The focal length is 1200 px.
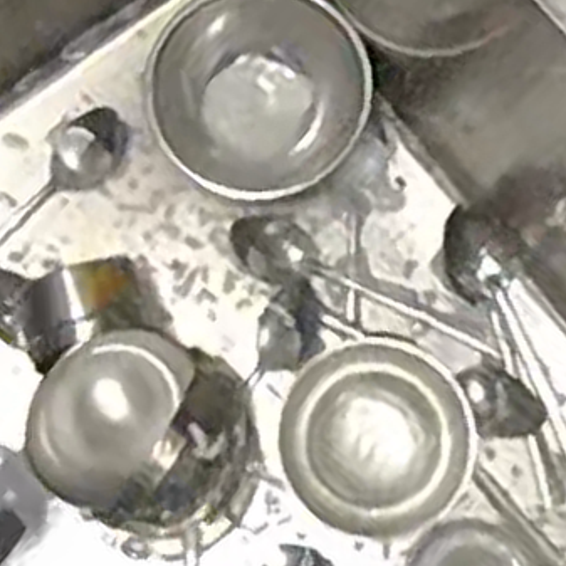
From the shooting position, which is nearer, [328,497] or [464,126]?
[328,497]

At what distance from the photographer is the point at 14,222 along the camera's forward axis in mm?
769

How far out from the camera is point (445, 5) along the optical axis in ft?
2.55

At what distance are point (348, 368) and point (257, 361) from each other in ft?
0.21

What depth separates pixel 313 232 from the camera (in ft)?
2.52

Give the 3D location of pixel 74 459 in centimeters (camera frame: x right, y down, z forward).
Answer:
(-12.2, 10.3, 71.5)

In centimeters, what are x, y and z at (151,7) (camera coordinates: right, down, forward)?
(-8.7, -18.3, 78.6)

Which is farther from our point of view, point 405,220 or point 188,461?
point 405,220

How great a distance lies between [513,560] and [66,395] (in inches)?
11.22

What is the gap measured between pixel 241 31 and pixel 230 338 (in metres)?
0.19

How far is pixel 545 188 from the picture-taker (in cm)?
76.2

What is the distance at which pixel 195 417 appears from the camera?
2.261ft

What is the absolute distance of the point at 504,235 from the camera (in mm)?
753

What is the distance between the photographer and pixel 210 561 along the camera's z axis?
29.05 inches

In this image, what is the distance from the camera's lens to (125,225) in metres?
0.77

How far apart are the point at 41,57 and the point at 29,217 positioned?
107 mm

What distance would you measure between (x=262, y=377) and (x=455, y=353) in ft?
0.40

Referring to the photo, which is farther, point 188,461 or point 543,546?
point 543,546

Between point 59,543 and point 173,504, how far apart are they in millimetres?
98

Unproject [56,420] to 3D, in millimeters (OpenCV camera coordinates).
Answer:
(-134, 81, 717)

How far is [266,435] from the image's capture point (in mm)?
749
